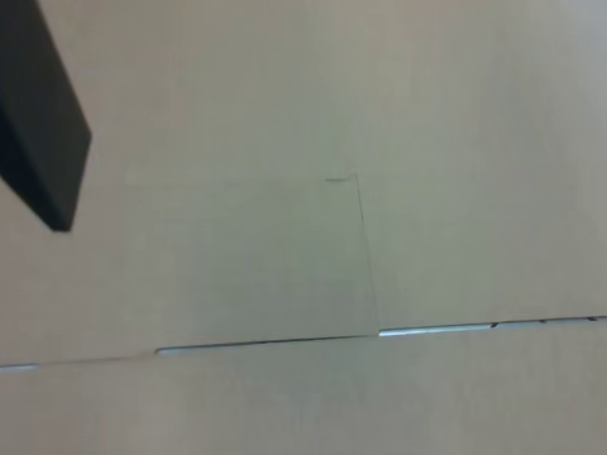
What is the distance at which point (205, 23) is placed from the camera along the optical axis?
1.248 ft

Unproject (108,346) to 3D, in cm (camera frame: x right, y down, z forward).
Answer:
(-7.1, 4.3, 28.7)

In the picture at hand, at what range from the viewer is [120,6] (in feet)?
1.26

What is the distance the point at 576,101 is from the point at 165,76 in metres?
0.19

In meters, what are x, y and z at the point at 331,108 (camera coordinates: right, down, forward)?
(0.013, -0.055, 0.355)

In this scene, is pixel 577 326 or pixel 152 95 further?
pixel 152 95

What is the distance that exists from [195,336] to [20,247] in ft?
0.26

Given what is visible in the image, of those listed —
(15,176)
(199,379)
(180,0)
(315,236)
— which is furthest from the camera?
(180,0)

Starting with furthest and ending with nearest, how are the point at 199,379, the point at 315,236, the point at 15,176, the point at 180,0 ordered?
1. the point at 180,0
2. the point at 315,236
3. the point at 199,379
4. the point at 15,176

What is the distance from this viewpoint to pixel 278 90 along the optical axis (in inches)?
14.15

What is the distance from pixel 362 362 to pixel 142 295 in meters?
0.09

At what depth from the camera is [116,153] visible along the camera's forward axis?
1.098ft

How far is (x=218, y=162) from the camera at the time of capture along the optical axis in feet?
1.10

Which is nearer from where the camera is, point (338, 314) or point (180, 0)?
point (338, 314)

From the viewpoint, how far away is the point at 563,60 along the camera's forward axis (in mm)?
380

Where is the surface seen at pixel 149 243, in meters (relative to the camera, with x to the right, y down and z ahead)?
(-0.061, 0.006, 0.312)

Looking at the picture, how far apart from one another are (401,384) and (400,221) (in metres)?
0.07

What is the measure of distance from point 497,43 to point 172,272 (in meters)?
0.20

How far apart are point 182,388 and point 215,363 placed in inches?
0.58

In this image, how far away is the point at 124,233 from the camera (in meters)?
0.31

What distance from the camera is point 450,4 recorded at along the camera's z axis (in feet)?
1.30

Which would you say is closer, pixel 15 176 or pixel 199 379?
pixel 15 176

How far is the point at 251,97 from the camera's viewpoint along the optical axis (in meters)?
0.36
